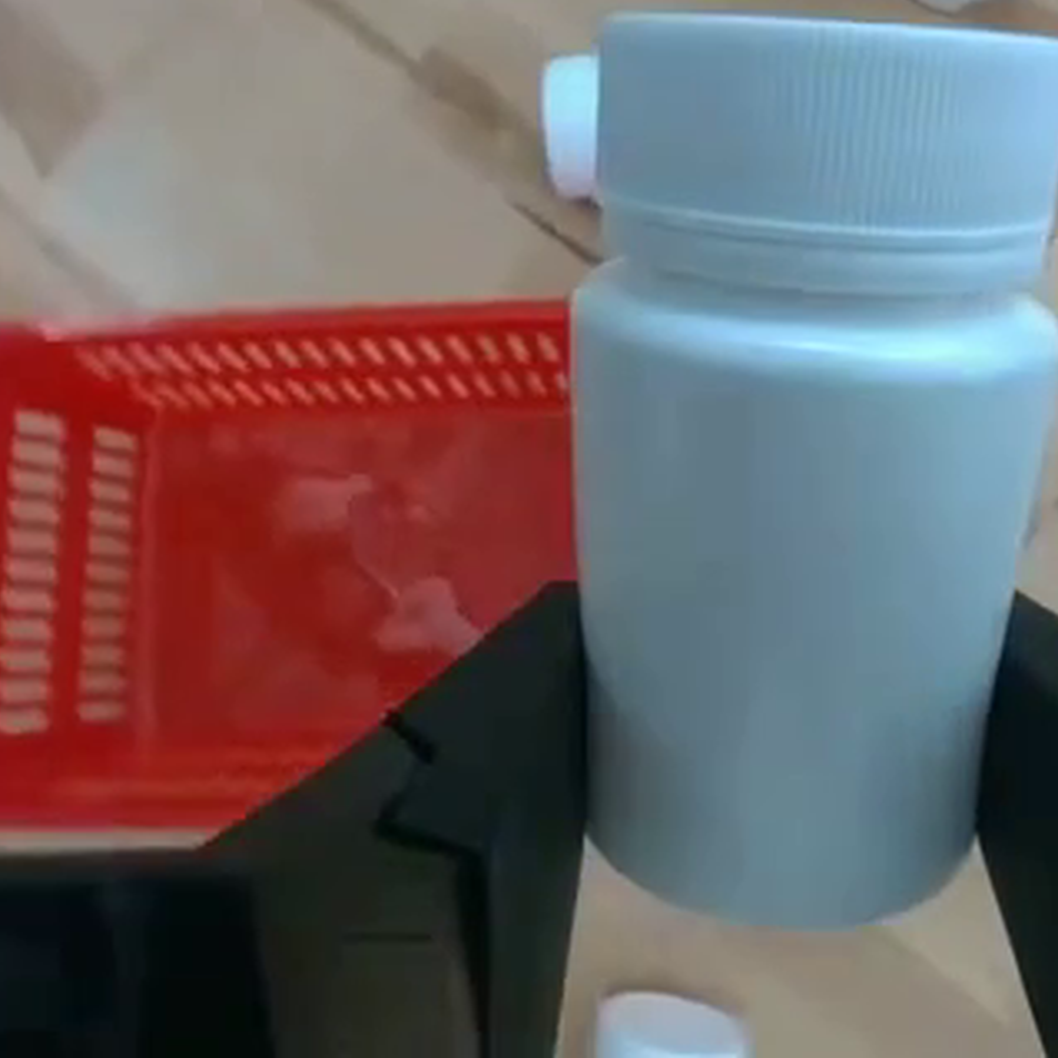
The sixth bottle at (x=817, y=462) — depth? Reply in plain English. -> From where the picture was taken, the sixth bottle at (x=817, y=462) is about 7.5 cm away.
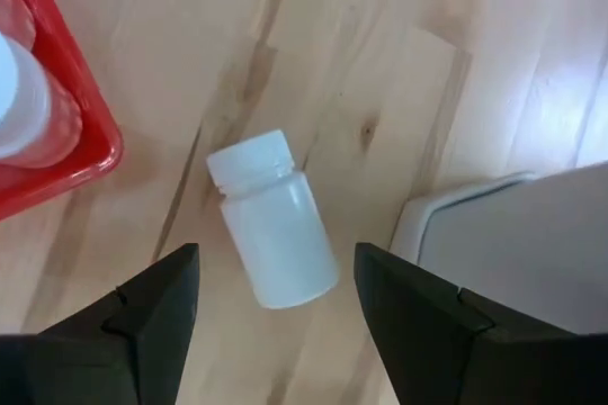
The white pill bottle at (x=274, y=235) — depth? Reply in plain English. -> From where the picture was taken, the white pill bottle at (x=274, y=235) is about 14.7 cm away.
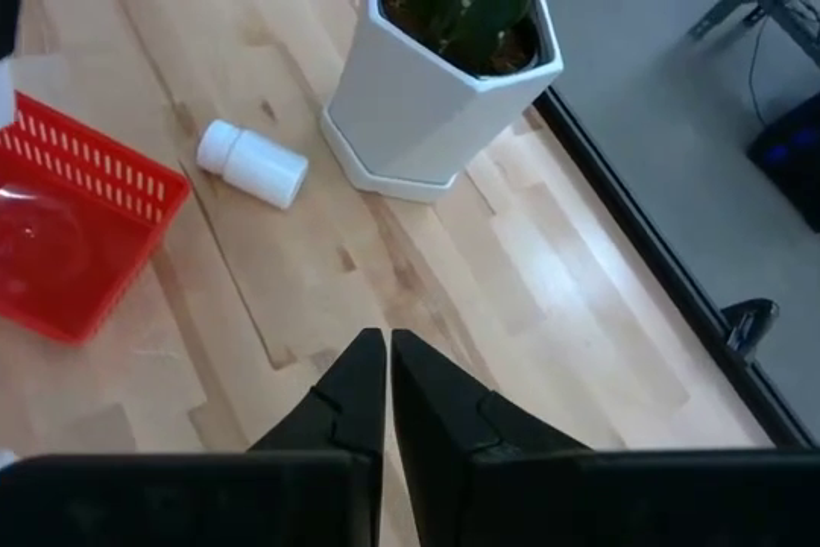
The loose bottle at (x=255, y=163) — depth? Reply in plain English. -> From where the picture was taken, the loose bottle at (x=255, y=163) is about 33.4 cm away.
